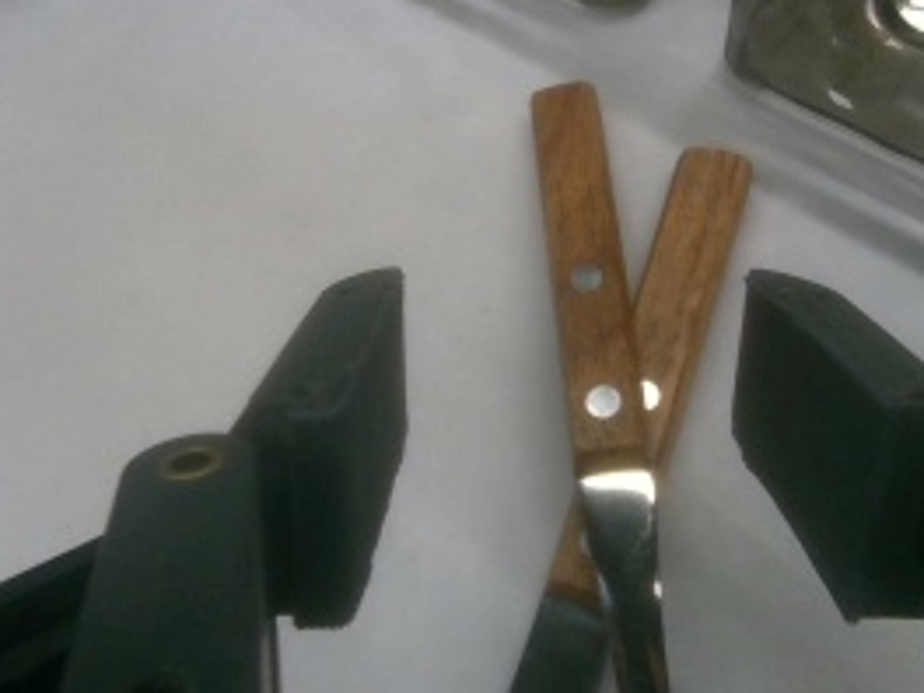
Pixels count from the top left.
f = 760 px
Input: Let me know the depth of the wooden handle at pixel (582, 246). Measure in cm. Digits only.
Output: 14.9
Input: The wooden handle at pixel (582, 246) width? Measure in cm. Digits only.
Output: 1.3
